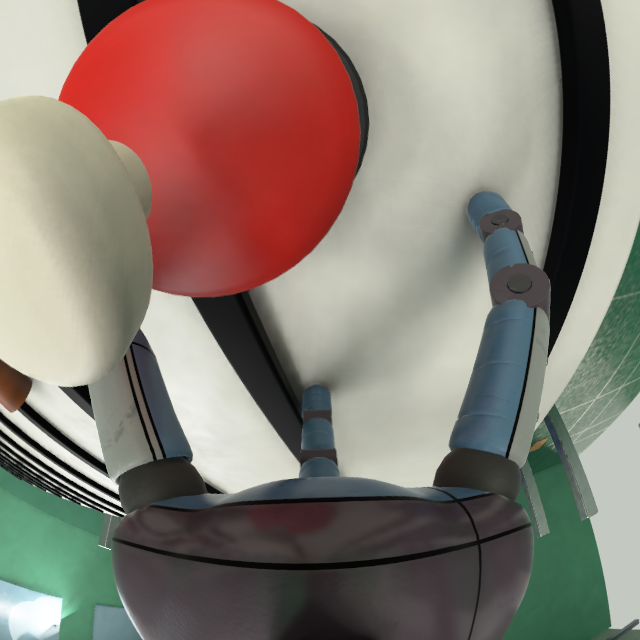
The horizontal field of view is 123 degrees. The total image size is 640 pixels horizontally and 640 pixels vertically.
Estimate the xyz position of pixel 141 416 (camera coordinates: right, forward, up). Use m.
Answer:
(-0.035, 0.049, -0.019)

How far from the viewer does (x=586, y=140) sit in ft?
0.233

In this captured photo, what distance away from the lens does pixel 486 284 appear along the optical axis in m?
0.138

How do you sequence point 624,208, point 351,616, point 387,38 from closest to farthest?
point 351,616, point 387,38, point 624,208

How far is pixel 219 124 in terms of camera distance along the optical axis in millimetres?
46

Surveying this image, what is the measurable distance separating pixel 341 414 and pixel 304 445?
0.246 feet

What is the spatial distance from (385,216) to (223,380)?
14.0 cm

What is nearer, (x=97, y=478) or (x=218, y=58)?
(x=218, y=58)

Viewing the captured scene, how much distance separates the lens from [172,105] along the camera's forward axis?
42mm

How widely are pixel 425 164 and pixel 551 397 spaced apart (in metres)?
0.265

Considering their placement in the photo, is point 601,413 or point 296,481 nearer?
point 296,481

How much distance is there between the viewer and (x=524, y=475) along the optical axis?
5.047 feet

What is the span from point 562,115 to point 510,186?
1.82 inches

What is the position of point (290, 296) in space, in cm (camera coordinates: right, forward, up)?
(-1.4, 14.2, 1.1)

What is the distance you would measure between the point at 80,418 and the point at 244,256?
0.326 m

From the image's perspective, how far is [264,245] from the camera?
0.210 feet

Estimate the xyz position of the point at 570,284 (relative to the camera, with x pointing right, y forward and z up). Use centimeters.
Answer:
(13.6, 12.0, 1.9)

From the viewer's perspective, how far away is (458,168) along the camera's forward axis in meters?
0.100

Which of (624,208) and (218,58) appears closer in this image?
(218,58)

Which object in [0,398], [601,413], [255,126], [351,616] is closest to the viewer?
[351,616]

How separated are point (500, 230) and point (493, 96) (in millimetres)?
58

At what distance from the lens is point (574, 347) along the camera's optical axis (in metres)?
0.177

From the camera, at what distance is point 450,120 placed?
87 mm
